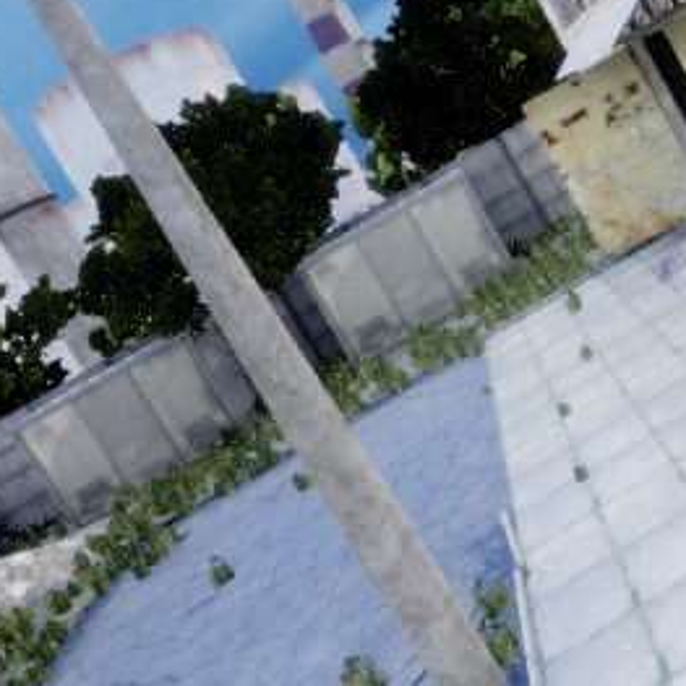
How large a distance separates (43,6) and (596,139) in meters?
12.6

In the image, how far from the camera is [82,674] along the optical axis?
1545cm

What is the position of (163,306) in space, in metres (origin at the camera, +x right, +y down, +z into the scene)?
(-4.26, -1.09, 22.53)

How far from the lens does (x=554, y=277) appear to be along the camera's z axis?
1960cm

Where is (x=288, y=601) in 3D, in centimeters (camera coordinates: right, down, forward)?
(-58, 343, 1279)

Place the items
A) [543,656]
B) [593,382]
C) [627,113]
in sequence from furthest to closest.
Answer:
1. [627,113]
2. [593,382]
3. [543,656]

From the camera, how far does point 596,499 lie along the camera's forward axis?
9.68 metres

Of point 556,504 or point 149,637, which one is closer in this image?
point 556,504

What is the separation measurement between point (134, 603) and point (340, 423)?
11.2 m

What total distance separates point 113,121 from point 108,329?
3224 centimetres

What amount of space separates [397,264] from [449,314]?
82.2 inches

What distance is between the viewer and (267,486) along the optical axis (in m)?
19.1

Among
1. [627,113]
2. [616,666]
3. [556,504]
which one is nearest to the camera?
[616,666]

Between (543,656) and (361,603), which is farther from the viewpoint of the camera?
(361,603)

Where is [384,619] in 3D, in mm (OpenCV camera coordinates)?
(591, 3037, 10277)

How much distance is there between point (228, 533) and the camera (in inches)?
697

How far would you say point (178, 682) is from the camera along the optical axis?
12.7 metres

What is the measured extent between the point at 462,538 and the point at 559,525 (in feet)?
5.33

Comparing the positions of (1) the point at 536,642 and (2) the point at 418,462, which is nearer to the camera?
(1) the point at 536,642

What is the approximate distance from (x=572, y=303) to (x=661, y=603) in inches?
403

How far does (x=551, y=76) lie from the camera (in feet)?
89.4

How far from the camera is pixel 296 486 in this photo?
17131 millimetres

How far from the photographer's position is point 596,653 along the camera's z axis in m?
7.43
